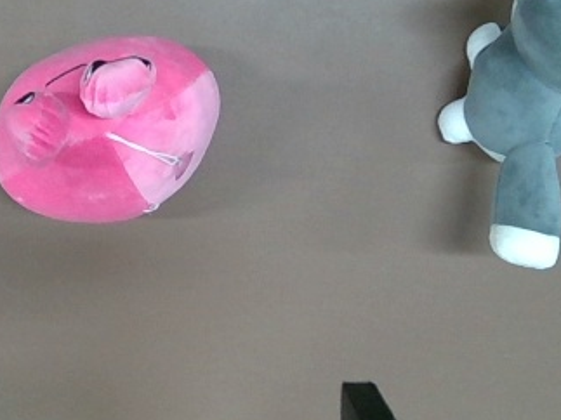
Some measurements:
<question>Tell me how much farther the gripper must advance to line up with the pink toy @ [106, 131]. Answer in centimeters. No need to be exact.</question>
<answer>31 centimeters.</answer>
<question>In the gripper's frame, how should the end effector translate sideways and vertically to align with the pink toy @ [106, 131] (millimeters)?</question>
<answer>Left 43 millimeters; up 37 millimeters.</answer>
